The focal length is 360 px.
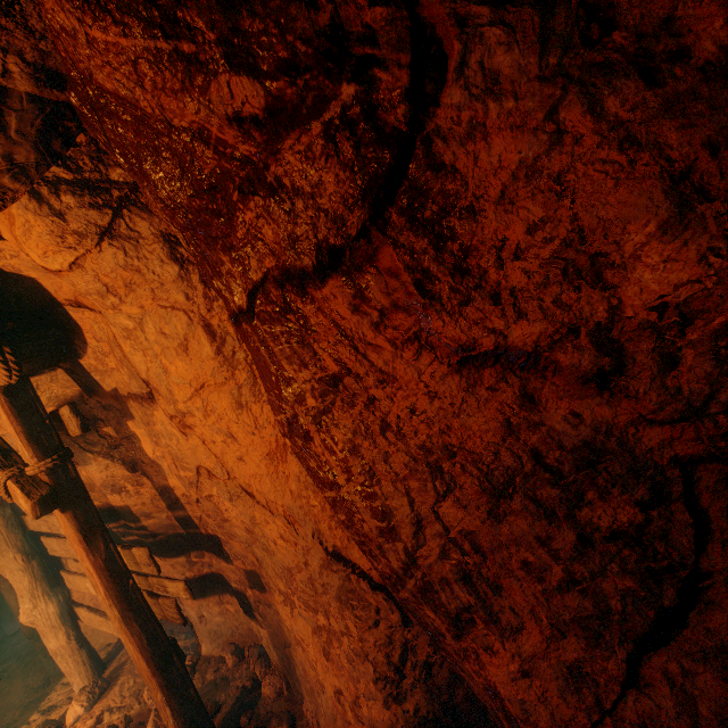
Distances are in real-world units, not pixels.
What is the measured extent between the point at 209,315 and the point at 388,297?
3.85 ft

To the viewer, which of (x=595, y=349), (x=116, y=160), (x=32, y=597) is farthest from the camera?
(x=32, y=597)

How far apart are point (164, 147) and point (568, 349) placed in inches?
66.4

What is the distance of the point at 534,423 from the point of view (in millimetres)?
1344

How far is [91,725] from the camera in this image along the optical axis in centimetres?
405

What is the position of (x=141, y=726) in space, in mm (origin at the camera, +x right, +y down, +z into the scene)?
(-2359, 3843, 3861)

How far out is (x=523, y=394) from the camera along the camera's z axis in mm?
1315

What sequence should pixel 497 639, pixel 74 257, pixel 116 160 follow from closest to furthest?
pixel 497 639 < pixel 116 160 < pixel 74 257

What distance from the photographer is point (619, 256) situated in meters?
1.02

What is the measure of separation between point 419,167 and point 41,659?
7.83 metres

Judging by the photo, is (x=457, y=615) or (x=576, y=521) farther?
(x=457, y=615)

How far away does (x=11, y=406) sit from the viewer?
2623mm

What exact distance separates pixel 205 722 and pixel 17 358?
3376mm

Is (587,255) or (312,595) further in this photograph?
(312,595)

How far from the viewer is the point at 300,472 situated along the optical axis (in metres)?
2.06

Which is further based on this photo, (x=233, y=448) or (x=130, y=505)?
(x=130, y=505)

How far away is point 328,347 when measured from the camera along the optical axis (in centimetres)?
157

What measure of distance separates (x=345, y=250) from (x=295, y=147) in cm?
38

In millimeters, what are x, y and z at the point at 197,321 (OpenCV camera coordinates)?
(-946, -242, 2066)

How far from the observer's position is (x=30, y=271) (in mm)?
2477

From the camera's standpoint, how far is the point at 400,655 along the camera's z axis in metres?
2.07

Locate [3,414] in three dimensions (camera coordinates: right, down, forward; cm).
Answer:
(-260, 37, 263)

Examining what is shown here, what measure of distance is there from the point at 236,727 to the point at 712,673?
13.0ft
